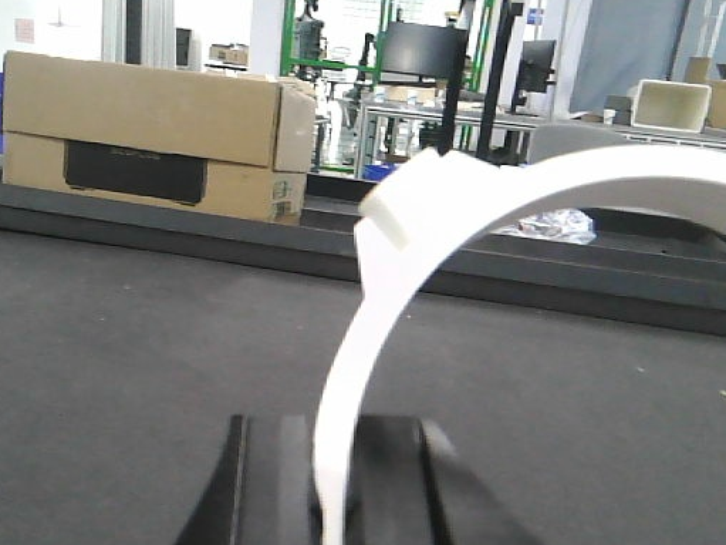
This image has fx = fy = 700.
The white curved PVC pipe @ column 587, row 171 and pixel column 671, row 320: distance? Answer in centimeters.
103.2
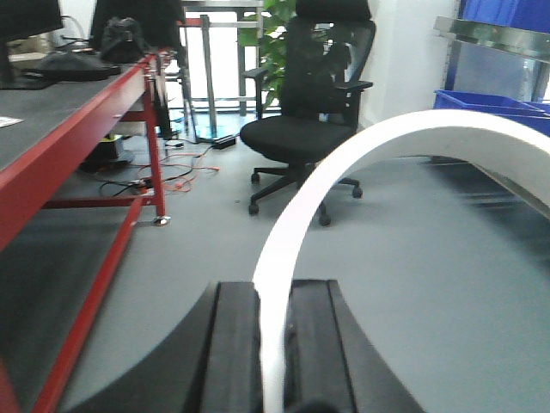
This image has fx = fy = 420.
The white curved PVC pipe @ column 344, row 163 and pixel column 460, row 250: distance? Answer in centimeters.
198.9
